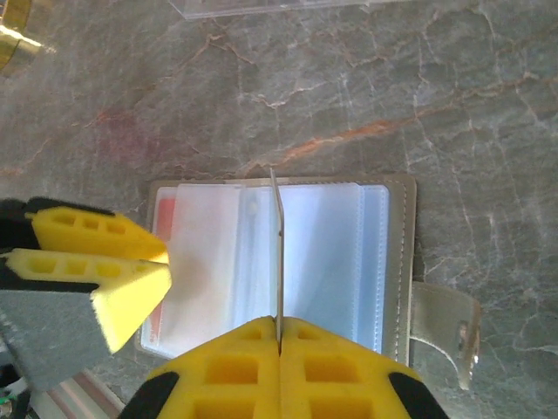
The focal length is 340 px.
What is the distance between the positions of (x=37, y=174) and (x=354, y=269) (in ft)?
1.104

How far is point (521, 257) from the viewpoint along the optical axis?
11.4 cm

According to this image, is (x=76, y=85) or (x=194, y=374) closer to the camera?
(x=194, y=374)

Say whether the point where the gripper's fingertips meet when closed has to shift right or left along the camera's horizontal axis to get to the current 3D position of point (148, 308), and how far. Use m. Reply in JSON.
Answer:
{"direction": "left", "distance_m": 0.062}

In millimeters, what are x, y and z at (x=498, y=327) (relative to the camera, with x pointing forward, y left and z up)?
(115, -73, -41)

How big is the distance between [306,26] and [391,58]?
52 millimetres

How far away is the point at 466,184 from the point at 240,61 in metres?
0.139

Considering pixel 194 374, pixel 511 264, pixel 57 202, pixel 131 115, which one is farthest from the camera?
pixel 131 115

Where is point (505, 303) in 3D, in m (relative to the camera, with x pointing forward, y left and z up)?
(0.115, -0.076, -0.033)

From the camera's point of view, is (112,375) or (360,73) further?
(112,375)

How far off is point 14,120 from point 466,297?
470mm

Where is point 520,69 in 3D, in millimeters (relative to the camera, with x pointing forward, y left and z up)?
(120, -85, 49)

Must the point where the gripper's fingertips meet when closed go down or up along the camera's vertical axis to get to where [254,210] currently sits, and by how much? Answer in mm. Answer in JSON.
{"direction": "up", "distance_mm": 33}

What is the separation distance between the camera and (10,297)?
120 mm

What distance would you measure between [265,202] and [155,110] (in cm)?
12.3

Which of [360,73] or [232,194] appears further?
[232,194]

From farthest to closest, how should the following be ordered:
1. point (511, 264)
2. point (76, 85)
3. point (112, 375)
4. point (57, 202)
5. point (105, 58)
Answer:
1. point (76, 85)
2. point (105, 58)
3. point (112, 375)
4. point (57, 202)
5. point (511, 264)

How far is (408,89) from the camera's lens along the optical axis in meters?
0.141

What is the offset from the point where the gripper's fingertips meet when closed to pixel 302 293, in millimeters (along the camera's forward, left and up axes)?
(56, -8, -3)

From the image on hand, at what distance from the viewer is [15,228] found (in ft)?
0.497

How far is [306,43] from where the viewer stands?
0.172 m

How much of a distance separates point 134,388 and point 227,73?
0.667 ft

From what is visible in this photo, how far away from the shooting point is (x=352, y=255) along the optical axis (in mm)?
142

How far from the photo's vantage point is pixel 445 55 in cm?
13.4

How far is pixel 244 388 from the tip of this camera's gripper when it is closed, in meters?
0.035

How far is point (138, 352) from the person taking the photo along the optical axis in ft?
0.712

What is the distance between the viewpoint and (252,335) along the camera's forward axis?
8.0cm
